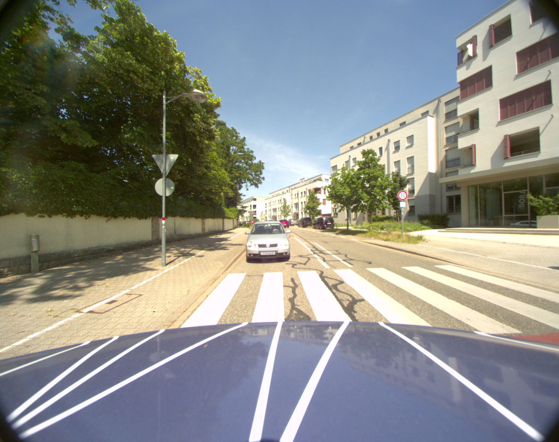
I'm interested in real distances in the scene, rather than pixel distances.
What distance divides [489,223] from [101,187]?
46.4 metres

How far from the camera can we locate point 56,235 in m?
6.33

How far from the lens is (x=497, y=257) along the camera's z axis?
6981 millimetres

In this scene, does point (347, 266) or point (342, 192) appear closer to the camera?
point (347, 266)

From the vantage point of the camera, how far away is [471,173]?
1606 cm

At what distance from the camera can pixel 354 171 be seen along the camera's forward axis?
50.5 feet

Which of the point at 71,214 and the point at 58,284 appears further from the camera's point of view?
the point at 71,214

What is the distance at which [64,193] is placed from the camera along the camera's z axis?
20.6ft

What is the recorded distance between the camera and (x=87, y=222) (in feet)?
23.6

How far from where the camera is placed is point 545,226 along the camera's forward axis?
470 inches

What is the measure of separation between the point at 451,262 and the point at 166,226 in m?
13.3

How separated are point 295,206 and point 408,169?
3608 cm

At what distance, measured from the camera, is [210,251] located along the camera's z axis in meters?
9.53

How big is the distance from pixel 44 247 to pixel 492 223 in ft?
156

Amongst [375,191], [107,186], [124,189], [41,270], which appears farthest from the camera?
[375,191]

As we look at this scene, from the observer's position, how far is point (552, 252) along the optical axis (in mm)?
7592

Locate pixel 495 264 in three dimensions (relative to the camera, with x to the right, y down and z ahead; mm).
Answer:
(6728, 1282, 6151)

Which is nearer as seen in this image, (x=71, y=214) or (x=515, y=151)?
(x=71, y=214)

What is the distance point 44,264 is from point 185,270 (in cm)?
409

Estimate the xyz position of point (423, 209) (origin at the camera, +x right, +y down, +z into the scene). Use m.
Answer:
(18.36, -1.70, 25.14)

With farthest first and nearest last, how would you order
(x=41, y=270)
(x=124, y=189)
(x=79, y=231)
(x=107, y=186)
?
(x=124, y=189) > (x=107, y=186) > (x=79, y=231) > (x=41, y=270)

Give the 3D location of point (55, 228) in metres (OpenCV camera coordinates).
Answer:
(-7.24, 0.18, 6.32)

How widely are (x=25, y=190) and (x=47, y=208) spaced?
674 mm
